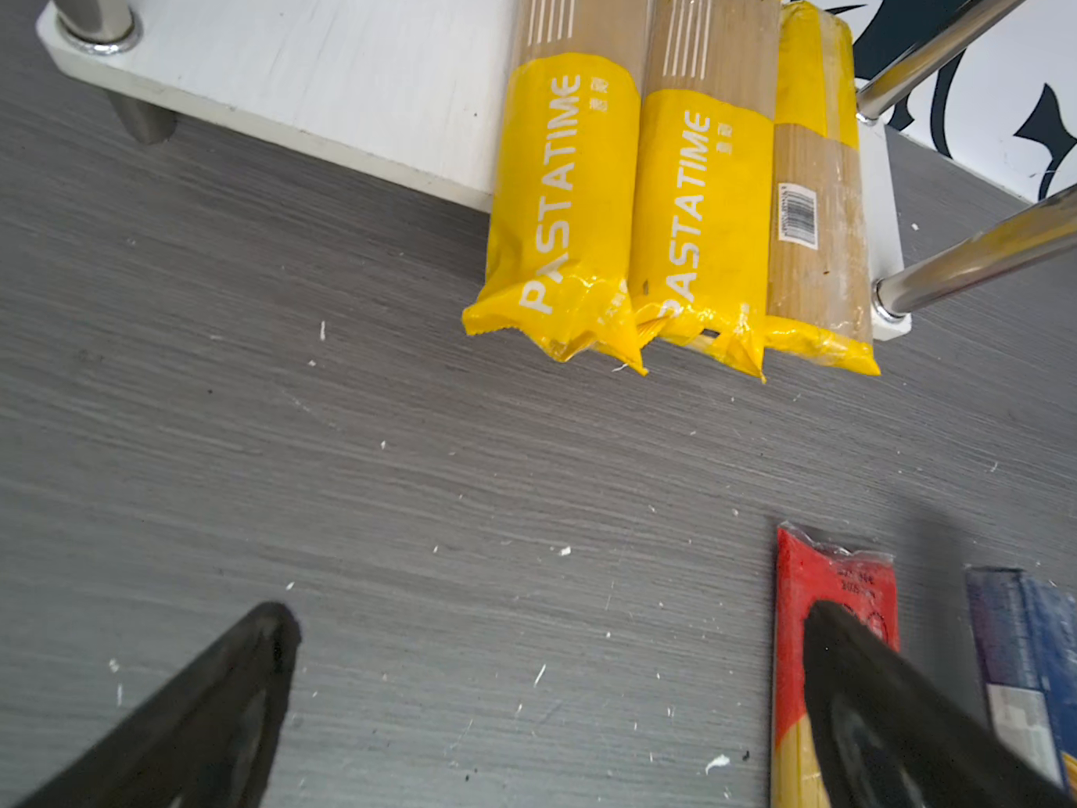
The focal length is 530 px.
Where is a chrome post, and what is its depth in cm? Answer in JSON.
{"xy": [926, 282], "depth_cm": 32.5}
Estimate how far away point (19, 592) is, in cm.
21.5
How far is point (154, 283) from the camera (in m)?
0.269
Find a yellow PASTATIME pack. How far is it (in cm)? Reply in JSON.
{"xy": [566, 165], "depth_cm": 24.7}
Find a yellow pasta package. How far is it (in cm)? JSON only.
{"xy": [702, 210], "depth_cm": 28.4}
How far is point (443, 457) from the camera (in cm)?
29.0
